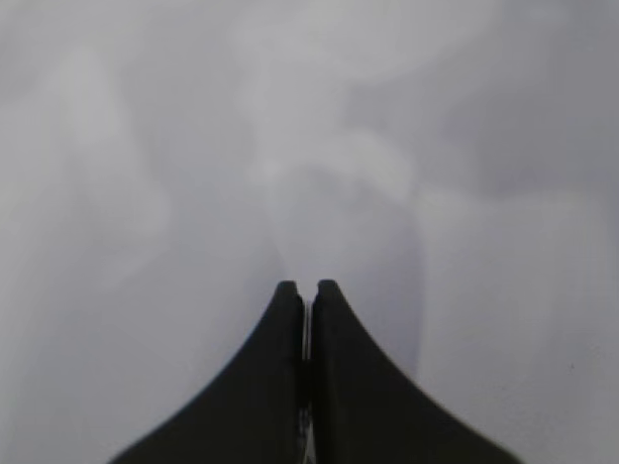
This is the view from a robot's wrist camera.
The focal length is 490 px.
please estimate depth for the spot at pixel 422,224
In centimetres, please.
26.5 cm
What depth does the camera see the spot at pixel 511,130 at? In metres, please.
0.265 m
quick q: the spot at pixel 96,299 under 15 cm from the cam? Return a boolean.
False
